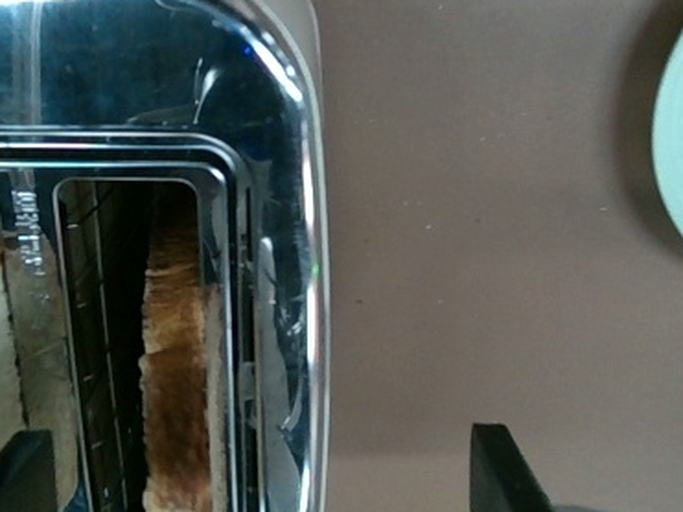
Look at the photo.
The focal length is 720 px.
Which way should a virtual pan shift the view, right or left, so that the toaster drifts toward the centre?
left
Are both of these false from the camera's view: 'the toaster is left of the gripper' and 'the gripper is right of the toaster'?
no
